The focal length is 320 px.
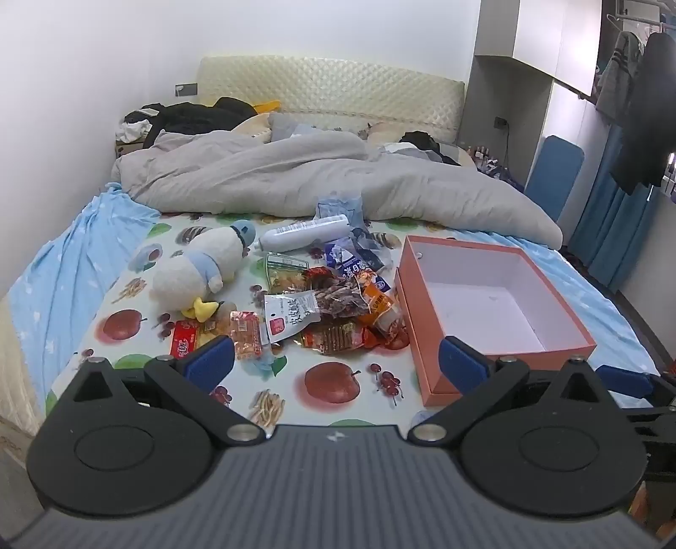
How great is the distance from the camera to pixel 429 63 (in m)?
1.817

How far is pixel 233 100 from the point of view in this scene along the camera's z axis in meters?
1.569

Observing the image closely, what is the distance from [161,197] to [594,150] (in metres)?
2.686

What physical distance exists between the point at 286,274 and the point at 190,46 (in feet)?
6.634

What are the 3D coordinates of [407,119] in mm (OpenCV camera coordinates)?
(477, -993, 1963)

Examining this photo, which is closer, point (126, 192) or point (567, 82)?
point (126, 192)

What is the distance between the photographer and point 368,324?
0.554 meters

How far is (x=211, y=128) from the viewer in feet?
4.510

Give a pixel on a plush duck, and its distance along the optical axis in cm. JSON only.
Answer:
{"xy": [203, 266], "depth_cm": 53.3}

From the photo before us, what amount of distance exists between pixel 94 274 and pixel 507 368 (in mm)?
808

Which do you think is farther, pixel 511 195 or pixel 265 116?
pixel 265 116

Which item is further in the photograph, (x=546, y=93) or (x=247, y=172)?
(x=546, y=93)

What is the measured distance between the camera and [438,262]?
696 millimetres

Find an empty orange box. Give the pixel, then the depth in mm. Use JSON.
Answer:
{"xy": [486, 313], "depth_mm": 649}

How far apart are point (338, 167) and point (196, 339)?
0.689 m

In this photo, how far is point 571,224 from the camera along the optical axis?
6.709 ft

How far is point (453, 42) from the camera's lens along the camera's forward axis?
1713 millimetres

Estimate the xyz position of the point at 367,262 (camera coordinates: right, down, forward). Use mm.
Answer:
(69, -6, 730)

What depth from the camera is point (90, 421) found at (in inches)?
1.93

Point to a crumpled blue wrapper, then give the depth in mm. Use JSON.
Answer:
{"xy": [342, 207], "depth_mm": 855}

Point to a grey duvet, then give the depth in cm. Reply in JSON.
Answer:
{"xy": [321, 177], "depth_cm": 92.1}

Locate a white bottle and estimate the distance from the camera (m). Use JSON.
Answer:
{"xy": [304, 236], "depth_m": 0.744}
